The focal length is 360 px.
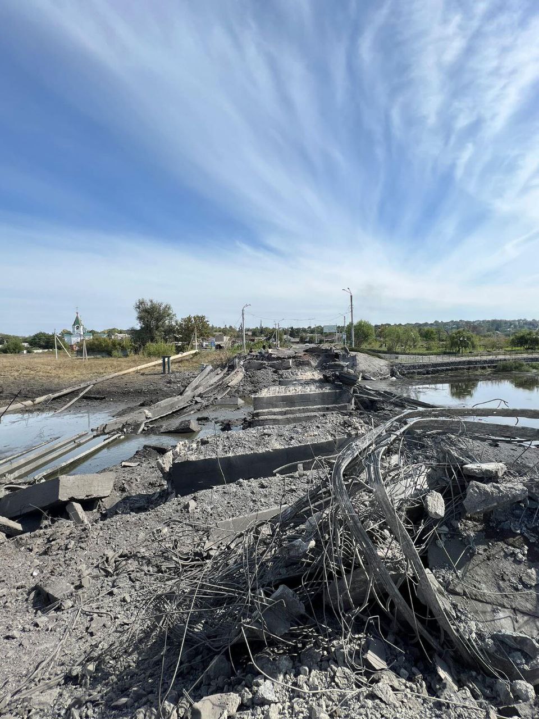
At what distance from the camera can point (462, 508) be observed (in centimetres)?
324

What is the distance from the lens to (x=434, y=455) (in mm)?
3701

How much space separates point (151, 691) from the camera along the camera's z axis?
2611 millimetres

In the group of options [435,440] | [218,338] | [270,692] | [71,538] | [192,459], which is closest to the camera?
[270,692]

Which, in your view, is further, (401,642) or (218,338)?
(218,338)

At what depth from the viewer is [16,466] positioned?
397 inches

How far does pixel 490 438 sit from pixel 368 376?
28.9 m

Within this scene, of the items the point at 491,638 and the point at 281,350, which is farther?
the point at 281,350

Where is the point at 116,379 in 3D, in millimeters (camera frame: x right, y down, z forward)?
(-11208, 1460, 26672)

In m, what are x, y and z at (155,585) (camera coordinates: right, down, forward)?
(-1.18, 2.35, 3.79)

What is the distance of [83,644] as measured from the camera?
10.8ft

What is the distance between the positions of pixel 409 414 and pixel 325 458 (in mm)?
921

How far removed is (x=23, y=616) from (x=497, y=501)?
4.90 meters

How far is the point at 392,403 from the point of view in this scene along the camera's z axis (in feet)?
52.6

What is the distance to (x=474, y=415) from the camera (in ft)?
10.6

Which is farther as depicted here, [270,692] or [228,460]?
[228,460]

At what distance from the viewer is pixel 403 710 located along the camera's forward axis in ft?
7.23

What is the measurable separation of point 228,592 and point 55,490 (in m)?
4.79

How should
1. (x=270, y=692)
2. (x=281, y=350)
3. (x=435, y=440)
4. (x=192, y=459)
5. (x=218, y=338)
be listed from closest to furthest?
(x=270, y=692) < (x=435, y=440) < (x=192, y=459) < (x=281, y=350) < (x=218, y=338)

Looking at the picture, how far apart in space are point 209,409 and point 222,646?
16.9 meters

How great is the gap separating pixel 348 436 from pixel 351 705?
568 cm

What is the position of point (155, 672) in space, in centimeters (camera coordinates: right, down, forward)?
(-86, 236, 275)

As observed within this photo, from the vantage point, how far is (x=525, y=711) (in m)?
2.21
